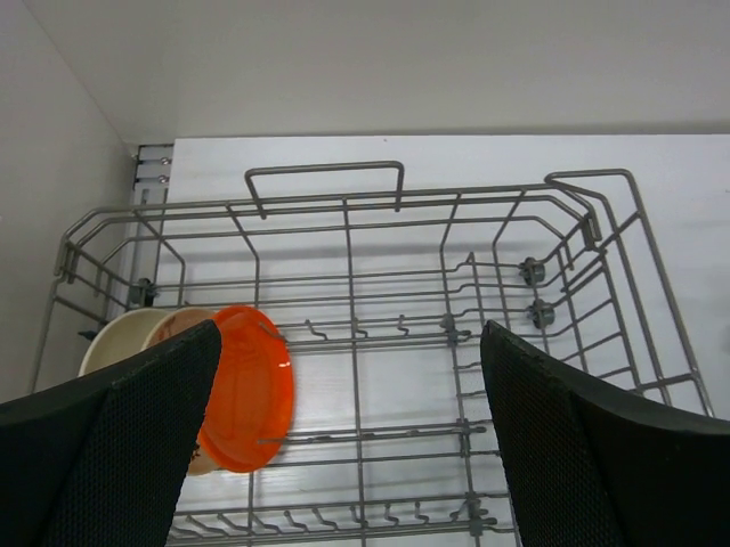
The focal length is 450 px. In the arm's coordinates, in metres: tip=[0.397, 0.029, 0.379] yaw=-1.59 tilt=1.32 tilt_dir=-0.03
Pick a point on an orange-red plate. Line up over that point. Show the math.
Orange-red plate: pixel (249, 409)
Where the gripper would land: (341, 435)
Offset right in the image: about -0.088 m
Offset up in the image: about 0.016 m
Image right, in the arm's axes = (cos(yaw), sin(yaw)) = (cos(-1.59), sin(-1.59)) = (-0.019, -1.000)
Image up, in the arm's axes = (-sin(yaw), cos(yaw)) = (1.000, -0.019)
Move = offset right * image right + offset up * image up = -0.088 * (-0.019, -1.000) + 0.016 * (1.000, -0.019) = (0.018, 0.088) m
Goal = tip + move = (0.397, 0.029) + (0.018, 0.088) = (0.415, 0.117) m
Distance to move = sqrt(0.018^2 + 0.088^2) = 0.090 m
Lined up already (within 0.02 m)? 0.090 >= 0.02, so no
